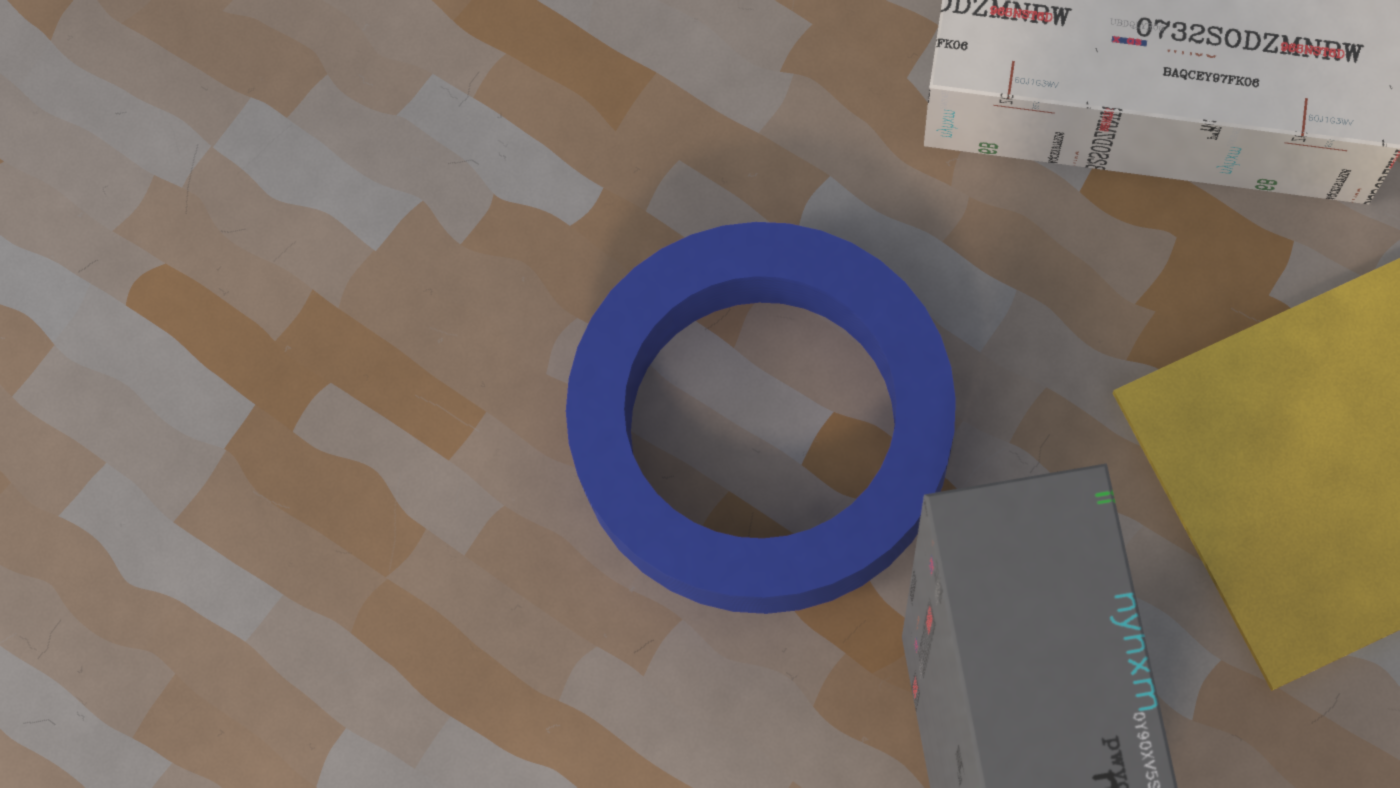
depth of the spot at x=395, y=126
A rough figure will do. Answer in a sentence.

The depth at the spot at x=395, y=126 is 727mm.

Depth estimate for the spot at x=362, y=765, please. A rough figure will do. Answer in a sentence.

In this image, the depth of the spot at x=362, y=765 is roughly 674mm.

If I'm looking through this camera, how far away is the spot at x=1302, y=361? A rough figure will do. Answer in a sentence.

In this image, the depth of the spot at x=1302, y=361 is roughly 688mm.

What depth does the camera see the spot at x=1354, y=6 at? A rough figure will do. Answer in a sentence.

The distance between the lens and the spot at x=1354, y=6 is 672mm.

how far away is the spot at x=366, y=615 from the camera in this shot
A rough figure will do. Answer in a sentence.

The camera sees the spot at x=366, y=615 at a depth of 685mm.

How far is the spot at x=1396, y=126 from me, looking through this camera? A rough figure will do. Answer in a sentence.

The spot at x=1396, y=126 has a depth from the camera of 662mm.

Tell me the distance from the viewpoint to the spot at x=1302, y=552. A rough figure will do. Answer in a sentence.

Along the camera's viewing axis, the spot at x=1302, y=552 is 673mm out.

